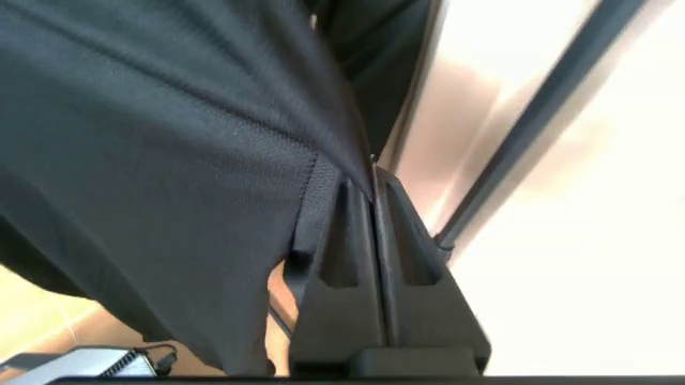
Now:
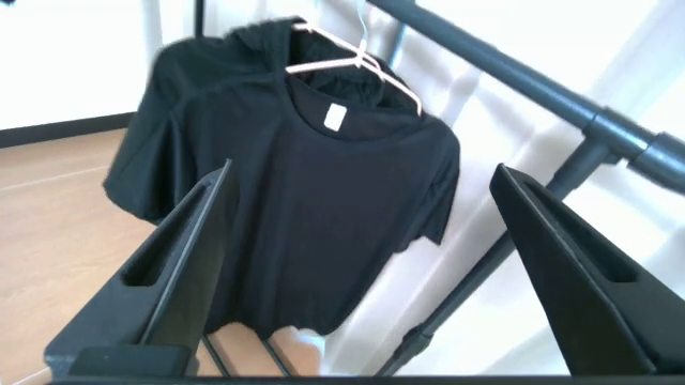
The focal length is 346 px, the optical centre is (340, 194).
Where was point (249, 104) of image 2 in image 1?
out of view
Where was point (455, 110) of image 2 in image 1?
out of view
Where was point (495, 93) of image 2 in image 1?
out of view
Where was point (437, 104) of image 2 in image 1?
out of view
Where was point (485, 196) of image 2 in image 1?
[522, 66]
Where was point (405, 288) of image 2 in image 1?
[432, 199]
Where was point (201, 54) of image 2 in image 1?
out of view
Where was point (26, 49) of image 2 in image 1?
out of view
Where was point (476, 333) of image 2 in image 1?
[518, 242]
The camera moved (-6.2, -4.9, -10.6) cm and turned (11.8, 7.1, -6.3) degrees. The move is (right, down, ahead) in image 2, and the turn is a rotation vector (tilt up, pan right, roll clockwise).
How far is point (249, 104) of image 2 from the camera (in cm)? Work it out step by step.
Same point in image 1: out of view, so can't triangulate
Depth ~ 50.6 cm
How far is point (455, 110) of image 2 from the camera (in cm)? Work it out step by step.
Same point in image 1: out of view, so can't triangulate
Depth ~ 52.6 cm
